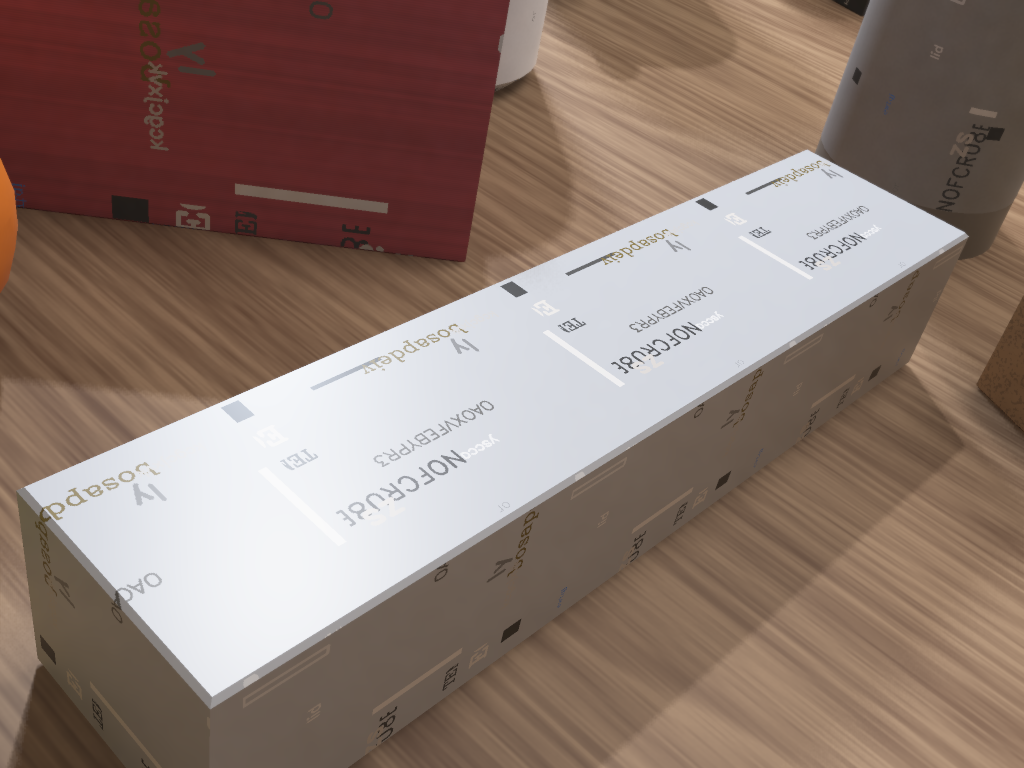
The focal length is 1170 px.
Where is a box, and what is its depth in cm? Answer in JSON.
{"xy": [462, 473], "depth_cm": 16.9}
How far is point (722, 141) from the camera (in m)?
0.356
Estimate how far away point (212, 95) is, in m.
0.250
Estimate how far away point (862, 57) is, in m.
0.310
